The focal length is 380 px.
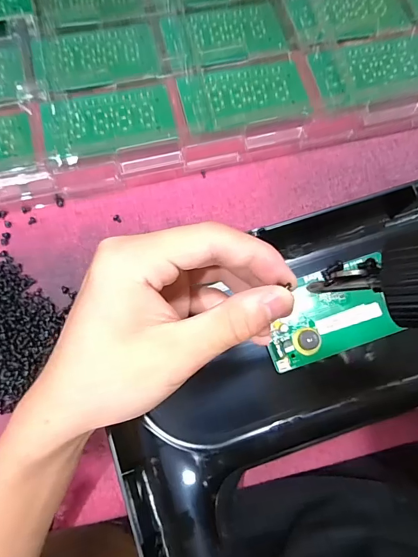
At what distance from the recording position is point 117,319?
0.507 ft

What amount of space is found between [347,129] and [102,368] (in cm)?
28.6

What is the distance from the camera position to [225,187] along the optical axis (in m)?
0.314

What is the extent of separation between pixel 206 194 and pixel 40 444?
217mm

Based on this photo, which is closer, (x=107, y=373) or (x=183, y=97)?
(x=107, y=373)

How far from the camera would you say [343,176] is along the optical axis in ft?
1.052

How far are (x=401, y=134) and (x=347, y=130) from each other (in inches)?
1.90

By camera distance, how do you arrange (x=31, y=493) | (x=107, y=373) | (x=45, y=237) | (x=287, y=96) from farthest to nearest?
(x=287, y=96), (x=45, y=237), (x=31, y=493), (x=107, y=373)

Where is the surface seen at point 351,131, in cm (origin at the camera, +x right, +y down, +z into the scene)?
(12.1, -12.4, 32.7)

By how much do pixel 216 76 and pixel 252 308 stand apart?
9.89 inches

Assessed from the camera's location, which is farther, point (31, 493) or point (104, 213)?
point (104, 213)

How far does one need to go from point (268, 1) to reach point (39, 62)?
0.216 meters

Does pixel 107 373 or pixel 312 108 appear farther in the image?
pixel 312 108

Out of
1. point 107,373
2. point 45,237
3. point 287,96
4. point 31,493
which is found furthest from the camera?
point 287,96

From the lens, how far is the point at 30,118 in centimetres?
31.5

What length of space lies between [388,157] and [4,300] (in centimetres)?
32.8

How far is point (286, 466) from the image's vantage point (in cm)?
25.8

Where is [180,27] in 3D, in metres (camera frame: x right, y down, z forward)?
(-0.026, -0.224, 0.343)

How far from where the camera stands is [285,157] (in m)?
0.321

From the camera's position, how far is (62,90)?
0.321m

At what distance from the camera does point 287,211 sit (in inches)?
12.15

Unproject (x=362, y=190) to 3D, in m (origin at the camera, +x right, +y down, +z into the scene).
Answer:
(0.128, -0.073, 0.320)

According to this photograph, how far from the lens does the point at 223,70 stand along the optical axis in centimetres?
33.2
